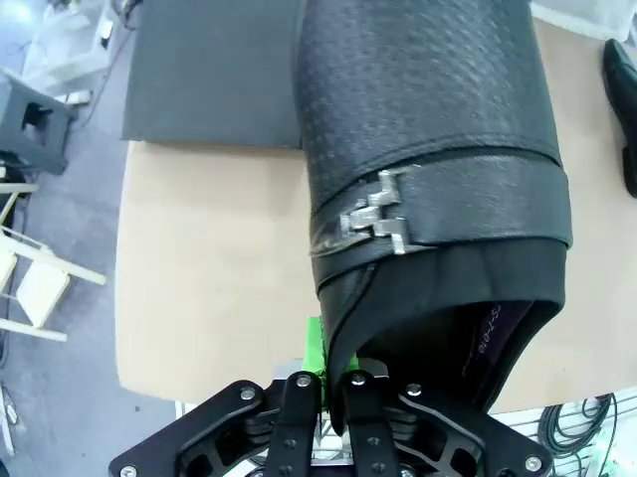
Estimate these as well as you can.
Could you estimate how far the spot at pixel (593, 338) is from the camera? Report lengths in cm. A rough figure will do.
The spot at pixel (593, 338) sits about 38 cm away.
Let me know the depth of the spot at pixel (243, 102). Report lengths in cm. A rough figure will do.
That's 35 cm.
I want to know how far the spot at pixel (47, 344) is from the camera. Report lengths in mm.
Its depth is about 1339 mm.
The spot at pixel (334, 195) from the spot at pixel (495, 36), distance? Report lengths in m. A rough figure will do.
They're about 0.07 m apart.
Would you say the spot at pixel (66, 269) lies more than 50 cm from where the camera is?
Yep.
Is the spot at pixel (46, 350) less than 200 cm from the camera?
Yep.
